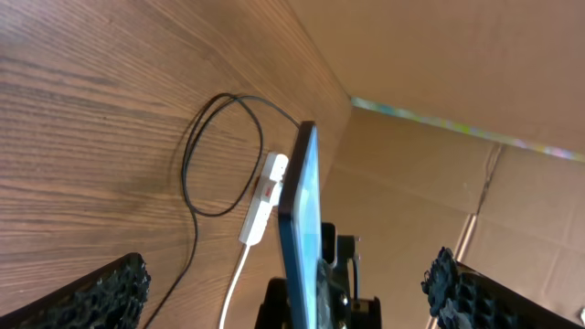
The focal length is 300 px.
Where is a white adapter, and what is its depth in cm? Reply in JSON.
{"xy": [269, 187], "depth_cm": 61.1}
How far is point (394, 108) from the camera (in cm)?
89.5
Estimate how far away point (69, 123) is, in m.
0.294
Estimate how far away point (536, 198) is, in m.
0.753
